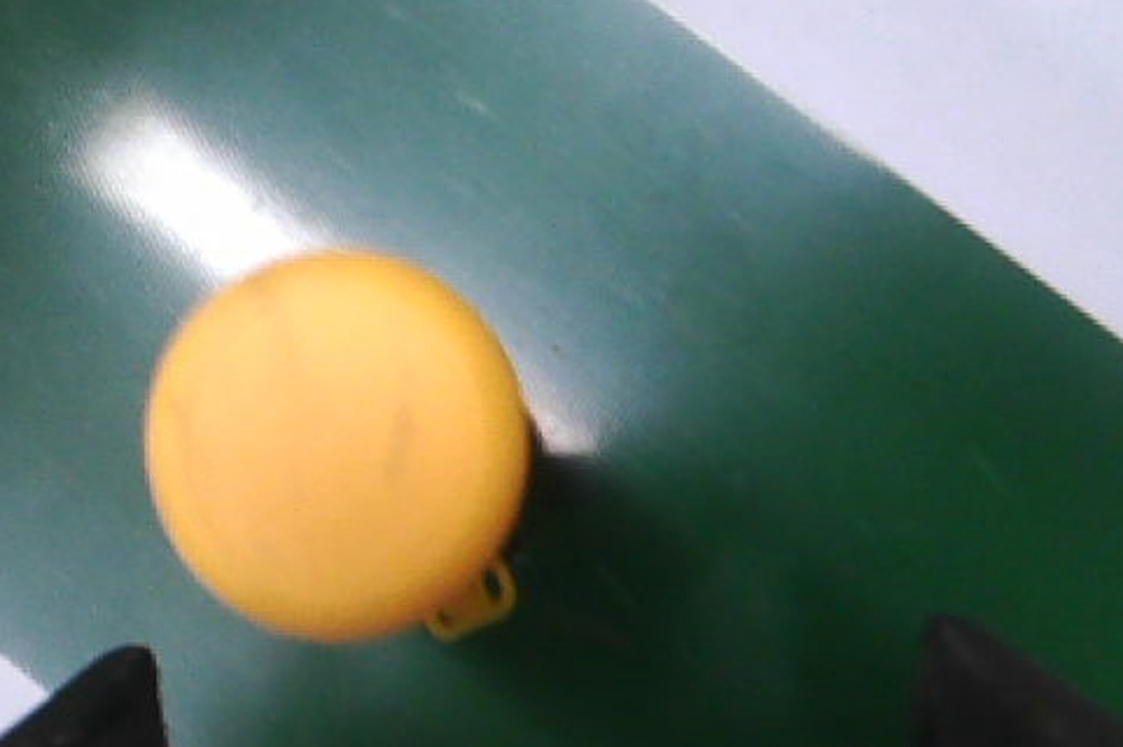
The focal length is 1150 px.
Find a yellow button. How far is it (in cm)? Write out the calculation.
Location: (337, 437)
Opposite edges: (276, 264), (398, 629)
Span in pixels = √((398 − 276)² + (629 − 264)²) = 385 px
Real span ≈ 3.8 cm
Depth = focal length × real span ÷ span in pixels = 1150 × 3.8 ÷ 385 = 11.4 cm
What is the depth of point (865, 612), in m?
0.181
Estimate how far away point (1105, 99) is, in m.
0.259
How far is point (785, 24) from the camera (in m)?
0.261
